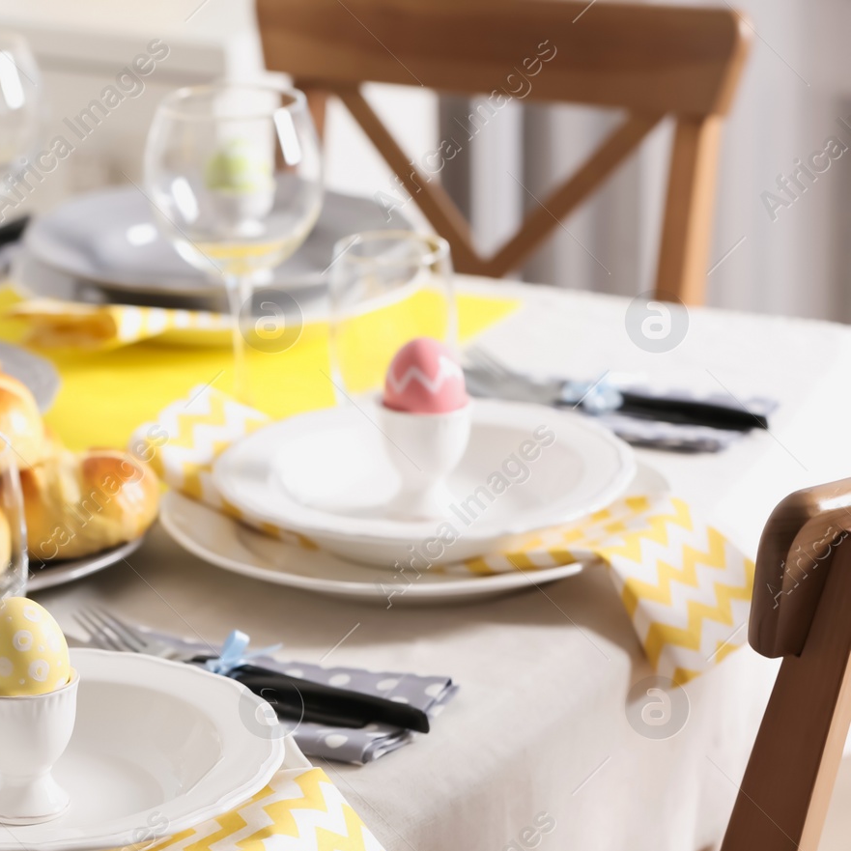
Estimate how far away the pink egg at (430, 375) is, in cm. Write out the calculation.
Edge pixels: (382, 399), (468, 399)
Real size ≈ 4.9 cm
Size in the image = 468 − 382 = 86 px
Focal length ≈ 3560 px
Distance = focal length × real size ÷ size in the image = 3560 × 4.9 ÷ 86 = 202.8 cm
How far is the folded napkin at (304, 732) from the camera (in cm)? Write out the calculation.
Edge pixels: (136, 630), (457, 686)
Real size ≈ 16.9 cm
Size in the image = √((457 − 136)² + (686 − 630)²) = 326 px
Distance = focal length × real size ÷ size in the image = 3560 × 16.9 ÷ 326 = 184.6 cm
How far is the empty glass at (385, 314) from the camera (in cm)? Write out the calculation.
Edge pixels: (377, 230), (377, 390)
Real size ≈ 9.7 cm
Size in the image = 390 − 230 = 160 px
Distance = focal length × real size ÷ size in the image = 3560 × 9.7 ÷ 160 = 215.8 cm
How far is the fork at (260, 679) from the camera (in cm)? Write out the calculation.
Edge pixels: (84, 605), (422, 731)
Real size ≈ 18.7 cm
Size in the image = √((422 − 84)² + (731 − 605)²) = 361 px
Distance = focal length × real size ÷ size in the image = 3560 × 18.7 ÷ 361 = 184.4 cm
